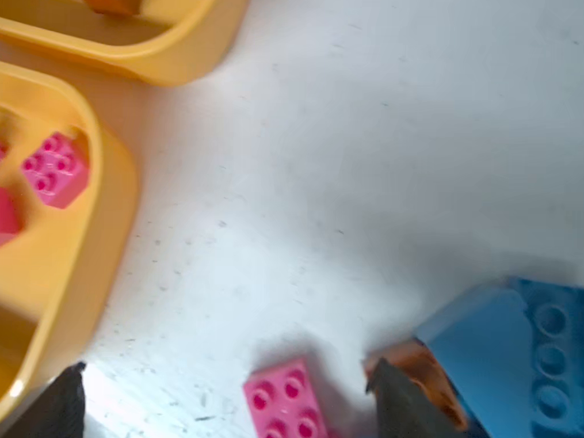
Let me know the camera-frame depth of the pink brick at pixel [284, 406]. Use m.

0.195 m.

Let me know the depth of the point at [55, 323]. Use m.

0.162 m.

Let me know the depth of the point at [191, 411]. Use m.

0.216 m.

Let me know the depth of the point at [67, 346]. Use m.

0.185 m.

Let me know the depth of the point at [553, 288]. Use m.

0.200 m.

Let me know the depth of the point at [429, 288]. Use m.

0.215 m.

